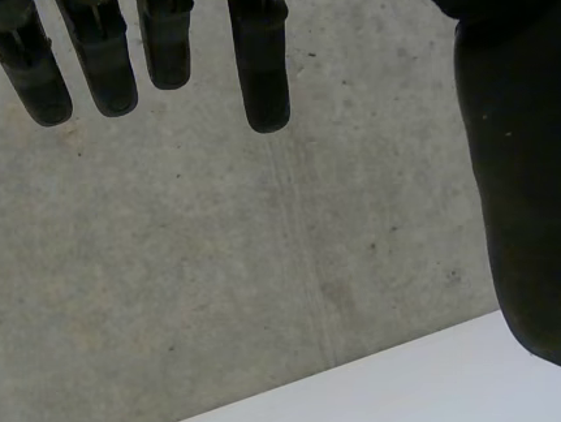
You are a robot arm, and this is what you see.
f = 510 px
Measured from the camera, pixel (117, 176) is 641 millimetres away.
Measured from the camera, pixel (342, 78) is 704 millimetres away.
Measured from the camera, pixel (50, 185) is 624 millimetres away.
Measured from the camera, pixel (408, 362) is 681 millimetres away.
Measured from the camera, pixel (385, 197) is 727 millimetres away.
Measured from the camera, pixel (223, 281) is 678 millimetres away.
